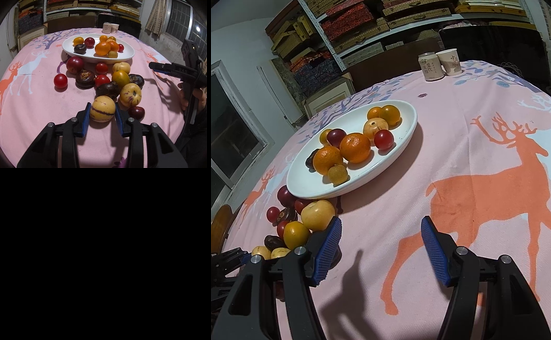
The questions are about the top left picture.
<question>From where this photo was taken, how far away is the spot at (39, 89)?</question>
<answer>13.2 centimetres</answer>
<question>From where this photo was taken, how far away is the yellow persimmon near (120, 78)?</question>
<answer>14.4 centimetres</answer>
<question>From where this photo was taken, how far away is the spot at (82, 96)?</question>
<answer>14.2 centimetres</answer>
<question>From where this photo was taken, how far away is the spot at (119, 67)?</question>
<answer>16.8 centimetres</answer>
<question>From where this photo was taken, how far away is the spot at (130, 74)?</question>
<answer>17.3 centimetres</answer>
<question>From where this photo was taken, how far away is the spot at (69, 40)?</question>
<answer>25.2 centimetres</answer>
